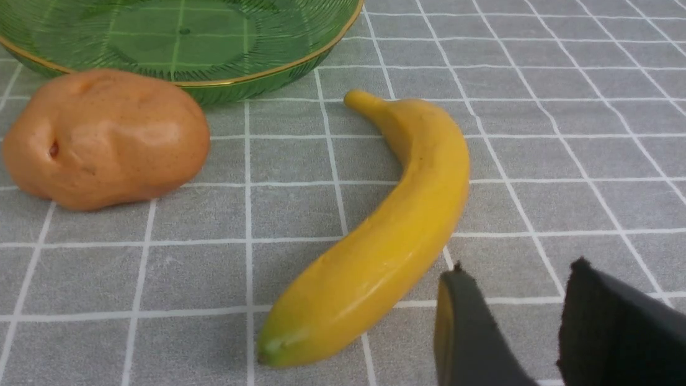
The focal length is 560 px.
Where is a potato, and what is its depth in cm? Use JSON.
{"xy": [106, 138], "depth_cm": 24.6}
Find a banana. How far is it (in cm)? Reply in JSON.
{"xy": [388, 241], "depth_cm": 22.6}
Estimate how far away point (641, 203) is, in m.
0.311
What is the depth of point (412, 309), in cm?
25.1
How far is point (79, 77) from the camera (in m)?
0.264
